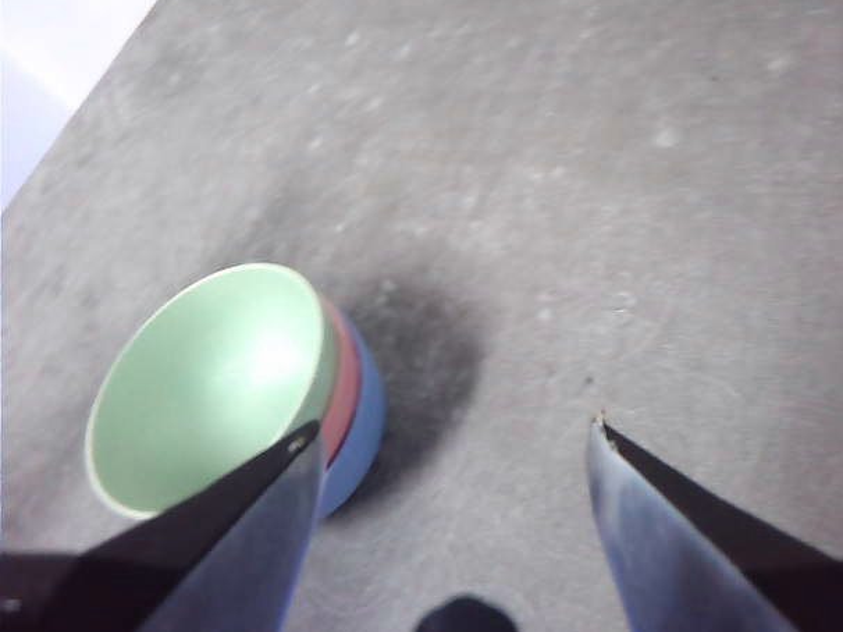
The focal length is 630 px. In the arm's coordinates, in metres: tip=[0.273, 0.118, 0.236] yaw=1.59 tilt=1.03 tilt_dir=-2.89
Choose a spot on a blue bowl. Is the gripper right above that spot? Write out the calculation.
Blue bowl: pixel (354, 460)
Where the gripper would land: (614, 622)
Offset right in the image ≈ -0.118 m
Offset up in the image ≈ 0.073 m
Image right, in the arm's axes = (cos(yaw), sin(yaw)) = (cos(1.59), sin(1.59)) = (-0.019, 1.000)
Image up, in the arm's axes = (-sin(yaw), cos(yaw)) = (-1.000, -0.019)
Move = offset right × image right + offset up × image up = -0.118 × (-0.019, 1.000) + 0.073 × (-1.000, -0.019) = (-0.071, -0.119) m
Goal = tip + move = (0.273, 0.118) + (-0.071, -0.119) = (0.202, -0.001) m
Distance to move = √((-0.071)² + (-0.119)²) = 0.139 m
Lined up (within 0.02 m)? 0.139 ≥ 0.02, so no
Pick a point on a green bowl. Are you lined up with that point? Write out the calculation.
Green bowl: pixel (230, 366)
Where the gripper would land: (614, 622)
Offset right in the image ≈ -0.208 m
Offset up in the image ≈ 0.144 m
Image right, in the arm's axes = (cos(yaw), sin(yaw)) = (cos(1.59), sin(1.59)) = (-0.019, 1.000)
Image up, in the arm's axes = (-sin(yaw), cos(yaw)) = (-1.000, -0.019)
Move = offset right × image right + offset up × image up = -0.208 × (-0.019, 1.000) + 0.144 × (-1.000, -0.019) = (-0.140, -0.211) m
Goal = tip + move = (0.273, 0.118) + (-0.140, -0.211) = (0.133, -0.093) m
Distance to move = √((-0.140)² + (-0.211)²) = 0.253 m
Lined up (within 0.02 m)? 0.253 ≥ 0.02, so no
